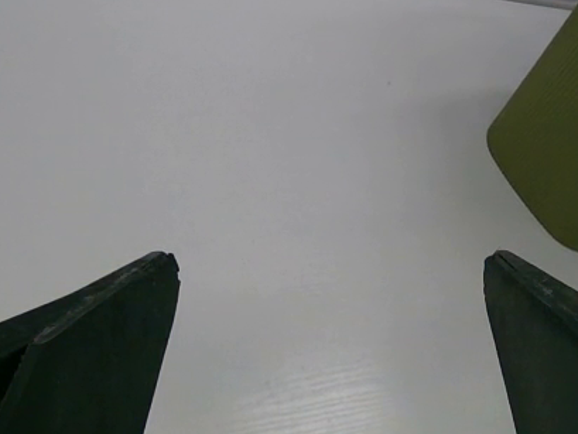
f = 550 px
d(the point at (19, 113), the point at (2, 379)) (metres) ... 0.46
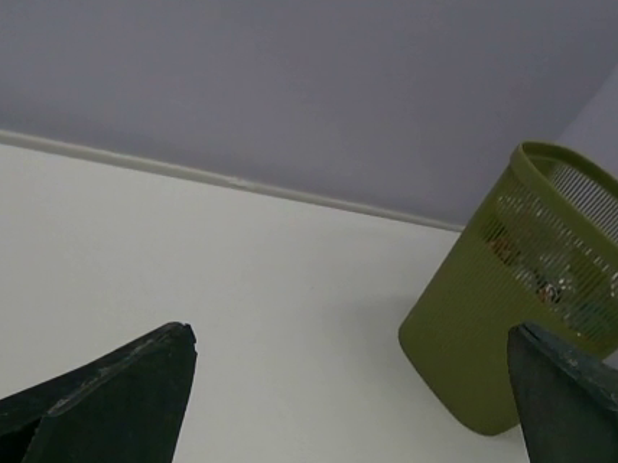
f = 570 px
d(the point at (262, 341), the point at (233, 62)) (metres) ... 0.37
